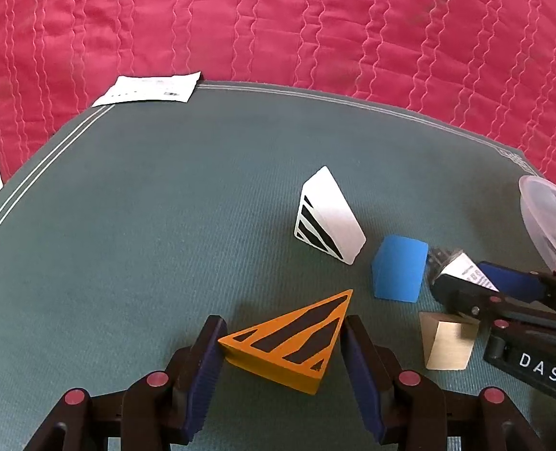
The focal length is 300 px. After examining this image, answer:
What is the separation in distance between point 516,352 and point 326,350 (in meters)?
0.081

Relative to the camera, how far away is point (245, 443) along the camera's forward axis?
101 millimetres

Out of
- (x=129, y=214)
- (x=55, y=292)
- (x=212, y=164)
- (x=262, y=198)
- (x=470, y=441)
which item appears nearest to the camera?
(x=470, y=441)

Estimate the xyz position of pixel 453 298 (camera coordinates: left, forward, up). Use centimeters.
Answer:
(-10.1, 14.5, -4.1)

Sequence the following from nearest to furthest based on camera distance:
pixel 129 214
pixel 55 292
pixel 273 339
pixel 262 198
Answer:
pixel 273 339 < pixel 55 292 < pixel 129 214 < pixel 262 198

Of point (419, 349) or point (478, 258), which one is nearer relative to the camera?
point (419, 349)

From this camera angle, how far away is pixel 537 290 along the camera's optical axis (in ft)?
0.430

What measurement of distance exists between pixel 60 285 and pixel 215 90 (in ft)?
1.132

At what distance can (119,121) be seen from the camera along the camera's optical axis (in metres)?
0.305

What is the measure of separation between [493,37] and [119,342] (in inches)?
25.12

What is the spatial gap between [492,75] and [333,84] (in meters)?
0.311

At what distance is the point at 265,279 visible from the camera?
167 mm

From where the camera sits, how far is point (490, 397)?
56 millimetres

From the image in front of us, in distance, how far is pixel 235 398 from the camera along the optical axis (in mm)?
116

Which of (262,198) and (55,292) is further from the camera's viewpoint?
(262,198)

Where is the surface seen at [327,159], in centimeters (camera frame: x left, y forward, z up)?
(-4.7, 27.7, 6.3)

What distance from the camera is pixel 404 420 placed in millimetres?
59

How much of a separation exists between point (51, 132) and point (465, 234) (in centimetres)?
69.5

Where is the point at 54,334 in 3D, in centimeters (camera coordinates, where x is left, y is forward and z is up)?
(12.4, 12.0, -5.7)

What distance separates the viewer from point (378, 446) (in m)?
0.102

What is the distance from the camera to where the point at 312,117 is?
0.352 m

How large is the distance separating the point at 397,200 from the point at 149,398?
0.779 ft

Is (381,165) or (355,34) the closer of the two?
(381,165)
